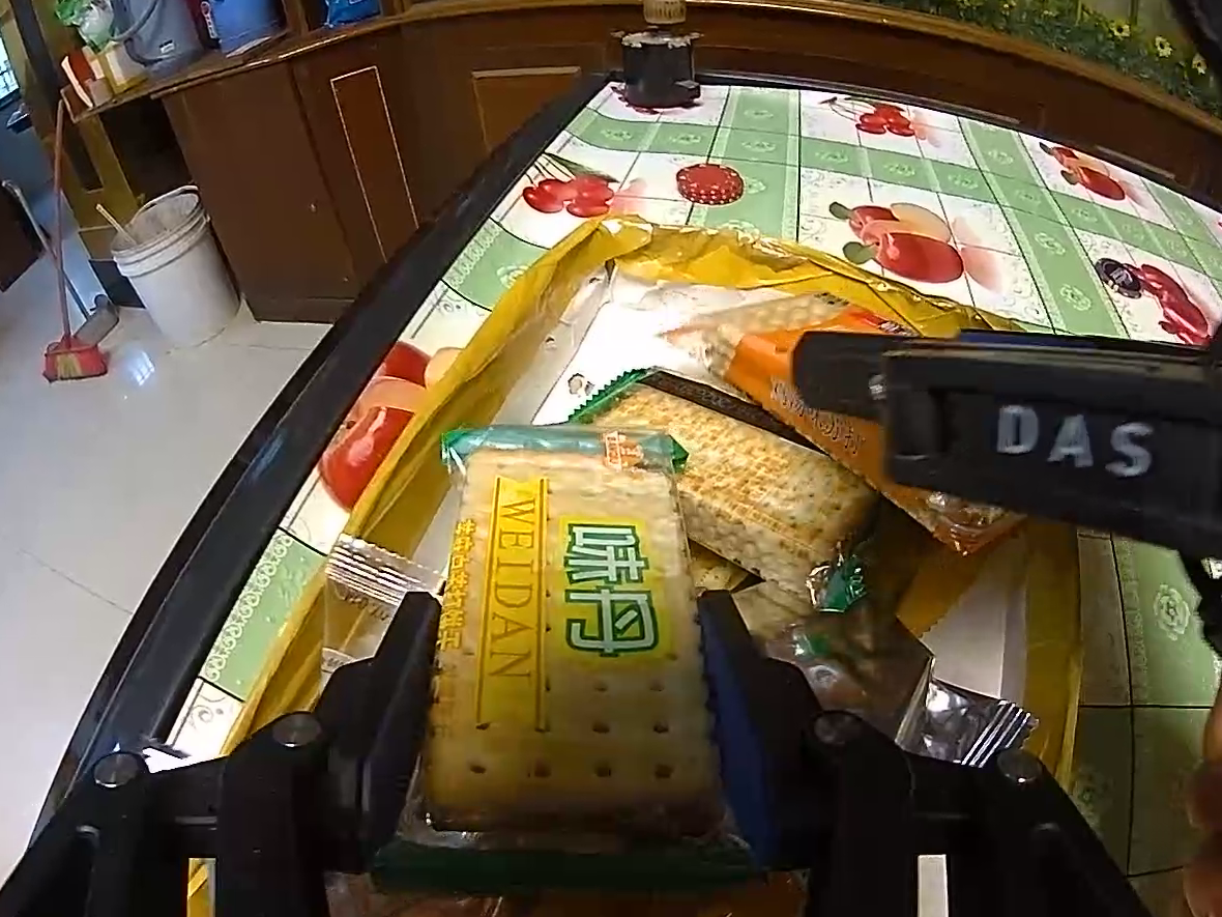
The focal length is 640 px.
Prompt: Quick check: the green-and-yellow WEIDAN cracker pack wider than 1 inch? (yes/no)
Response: yes

